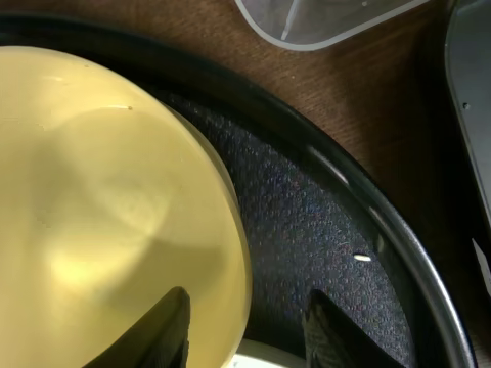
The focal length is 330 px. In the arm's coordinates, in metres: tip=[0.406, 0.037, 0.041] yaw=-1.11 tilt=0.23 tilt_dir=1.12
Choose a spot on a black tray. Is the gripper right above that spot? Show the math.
Black tray: at (319, 215)
Spot straight below the gripper: (259, 241)
Error right in the picture ≈ 0.023 m
Error up in the picture ≈ 0.013 m
Picture right, in the arm's axes = (cos(yaw), sin(yaw)) = (cos(-1.11), sin(-1.11)) = (0.445, -0.896)
Picture up, in the arm's axes = (-sin(yaw), cos(yaw)) = (0.896, 0.445)
Move = error right × picture right + error up × picture up = 0.023 × (0.445, -0.896) + 0.013 × (0.896, 0.445) = (0.022, -0.015) m
Target = tip + move = (0.406, 0.037) + (0.022, -0.015) = (0.428, 0.022) m
Distance to move = √(0.022² + (-0.015)²) = 0.027 m
Lined up (within 0.02 m)? 0.027 ≥ 0.02, so no
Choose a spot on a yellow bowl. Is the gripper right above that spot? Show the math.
Yellow bowl: at (80, 219)
Spot straight below the gripper: (259, 241)
Error right in the picture ≈ -0.078 m
Error up in the picture ≈ 0.006 m
Picture right, in the arm's axes = (cos(yaw), sin(yaw)) = (cos(-1.11), sin(-1.11)) = (0.445, -0.896)
Picture up, in the arm's axes = (-sin(yaw), cos(yaw)) = (0.896, 0.445)
Move = error right × picture right + error up × picture up = -0.078 × (0.445, -0.896) + 0.006 × (0.896, 0.445) = (-0.029, 0.073) m
Target = tip + move = (0.406, 0.037) + (-0.029, 0.073) = (0.377, 0.110) m
Distance to move = √((-0.029)² + 0.073²) = 0.079 m
Lined up (within 0.02 m)? 0.079 ≥ 0.02, so no
